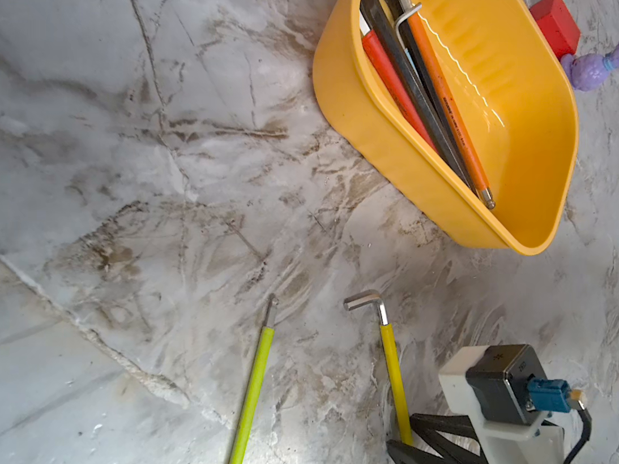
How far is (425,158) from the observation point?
0.250 metres

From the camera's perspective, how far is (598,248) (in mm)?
503

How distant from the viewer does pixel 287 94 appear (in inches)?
10.84

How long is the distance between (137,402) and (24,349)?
2.35 inches

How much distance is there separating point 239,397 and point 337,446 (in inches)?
3.50

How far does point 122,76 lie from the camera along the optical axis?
0.727ft

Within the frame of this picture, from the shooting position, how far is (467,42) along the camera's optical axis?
34.9 cm

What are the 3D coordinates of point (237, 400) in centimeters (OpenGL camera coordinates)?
(-4.6, -10.1, -23.2)

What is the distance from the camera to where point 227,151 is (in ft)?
0.814

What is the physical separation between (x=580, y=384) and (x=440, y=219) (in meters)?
0.330

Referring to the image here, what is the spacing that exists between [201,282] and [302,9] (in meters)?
0.193

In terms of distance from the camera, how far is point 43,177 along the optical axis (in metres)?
0.196

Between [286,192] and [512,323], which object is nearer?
[286,192]

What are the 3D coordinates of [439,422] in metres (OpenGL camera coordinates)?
(0.101, -0.140, -0.281)

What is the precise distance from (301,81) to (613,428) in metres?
0.593

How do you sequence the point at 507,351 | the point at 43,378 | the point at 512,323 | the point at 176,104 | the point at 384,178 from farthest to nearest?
the point at 512,323, the point at 384,178, the point at 176,104, the point at 507,351, the point at 43,378

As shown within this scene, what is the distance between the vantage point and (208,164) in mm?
241

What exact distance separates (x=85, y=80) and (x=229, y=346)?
0.517ft

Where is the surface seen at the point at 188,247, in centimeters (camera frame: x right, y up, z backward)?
(-7.2, -1.0, -22.9)

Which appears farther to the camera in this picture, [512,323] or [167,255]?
[512,323]

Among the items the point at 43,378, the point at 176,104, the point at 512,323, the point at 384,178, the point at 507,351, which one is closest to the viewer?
the point at 43,378

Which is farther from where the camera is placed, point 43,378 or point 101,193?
point 101,193

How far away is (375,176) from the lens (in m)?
0.311
